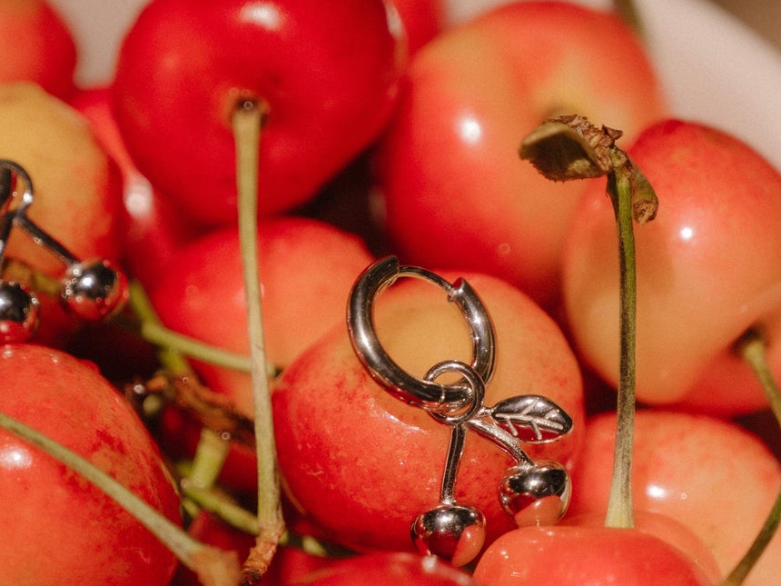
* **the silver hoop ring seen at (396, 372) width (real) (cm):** 1.3
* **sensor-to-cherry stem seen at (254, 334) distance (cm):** 16.5
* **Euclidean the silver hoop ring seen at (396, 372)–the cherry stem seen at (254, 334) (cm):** 1.1
